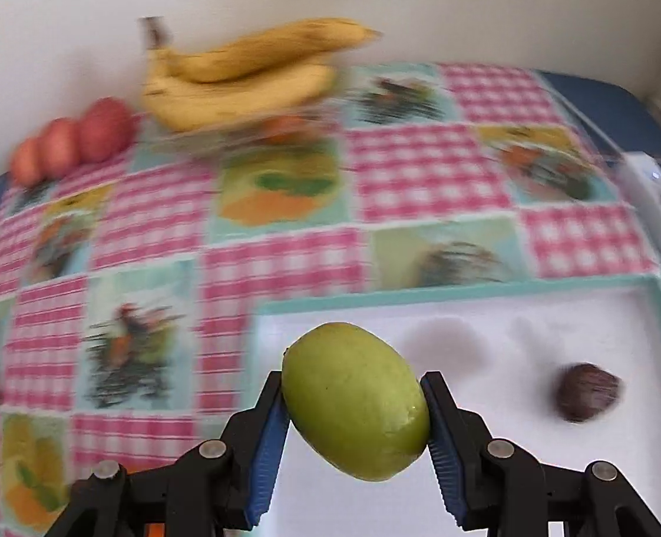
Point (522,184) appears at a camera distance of 25.8 centimeters.
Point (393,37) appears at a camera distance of 35.1 centimeters.
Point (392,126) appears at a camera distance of 31.9 centimeters.
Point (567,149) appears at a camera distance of 28.7 centimeters.
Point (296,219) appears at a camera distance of 26.4 centimeters.
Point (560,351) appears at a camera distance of 19.6 centimeters.
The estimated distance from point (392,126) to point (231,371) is 25.4 centimeters.
